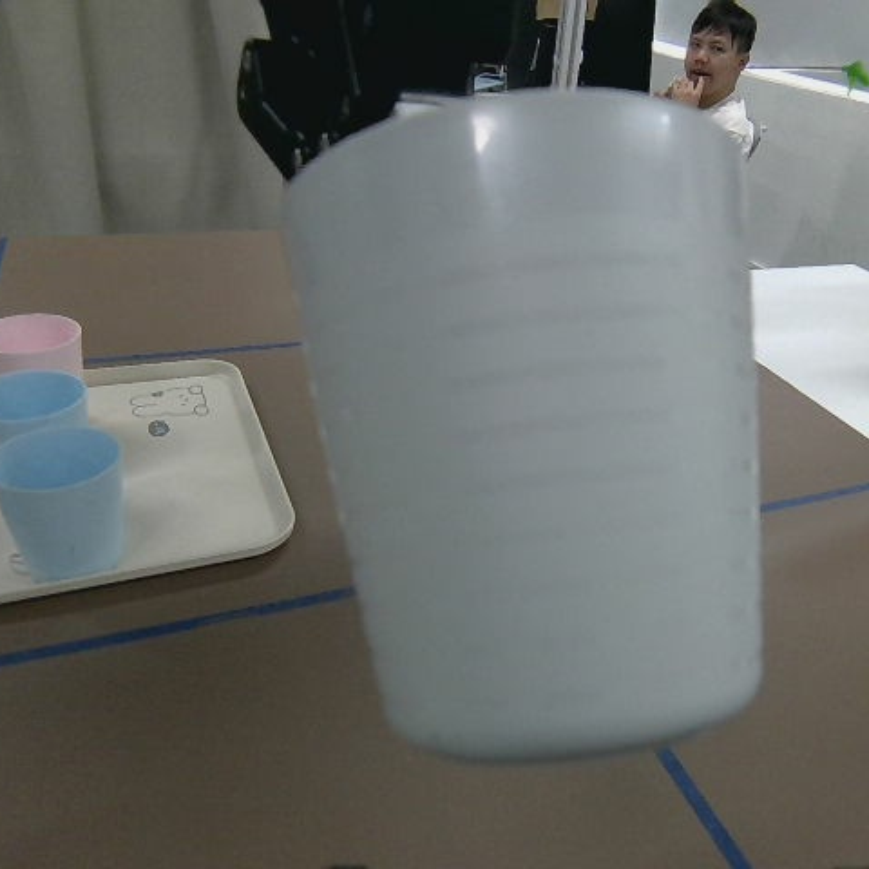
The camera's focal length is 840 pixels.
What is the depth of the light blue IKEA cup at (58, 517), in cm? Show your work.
True size ≈ 10.0 cm
Endpoints: (51, 430), (63, 578)
Apparent size = √((63 − 51)² + (578 − 430)²) = 148 px
Distance from the camera = focal length × true size ÷ apparent size = 840 × 10.0 ÷ 148 = 56.8 cm
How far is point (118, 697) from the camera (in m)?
0.473
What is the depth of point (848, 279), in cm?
161.8
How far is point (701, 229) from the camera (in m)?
0.140
